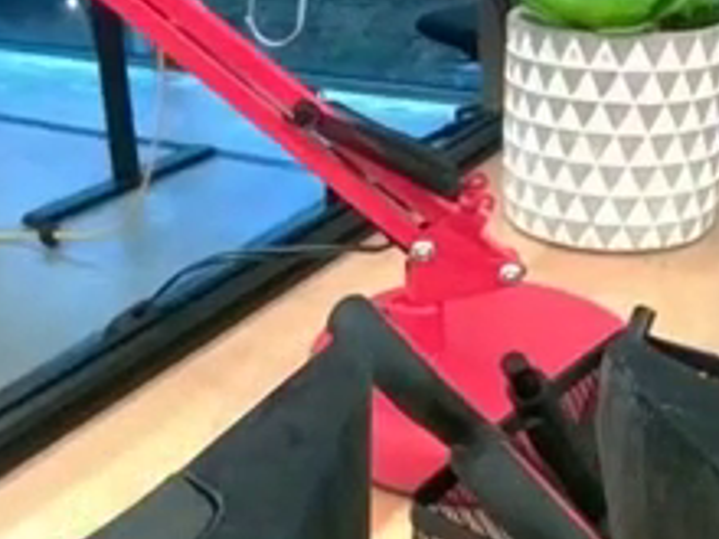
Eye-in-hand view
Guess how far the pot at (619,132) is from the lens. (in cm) 57.0 cm
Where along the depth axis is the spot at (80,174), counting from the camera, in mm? 3425 mm
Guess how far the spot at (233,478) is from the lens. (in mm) 76 mm
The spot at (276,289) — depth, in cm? 56.6 cm
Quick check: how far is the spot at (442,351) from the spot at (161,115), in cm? 332.4 cm
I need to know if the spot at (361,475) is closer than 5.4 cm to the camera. No
